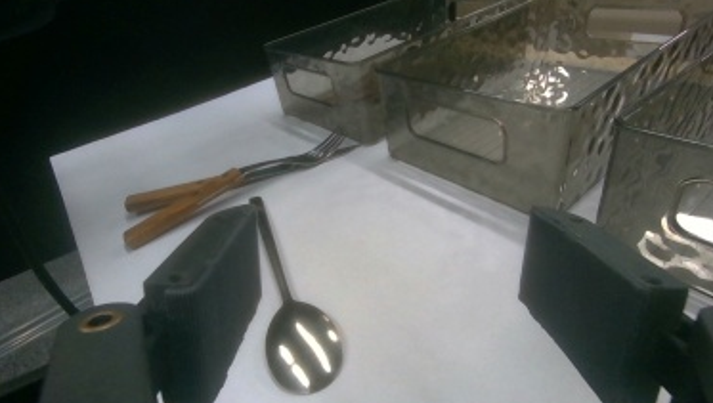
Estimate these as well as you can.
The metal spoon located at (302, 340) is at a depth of 0.21 metres.
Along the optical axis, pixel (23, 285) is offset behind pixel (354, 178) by 0.94 metres.
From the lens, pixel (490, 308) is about 0.22 metres away.
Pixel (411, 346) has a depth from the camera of 0.20 metres.
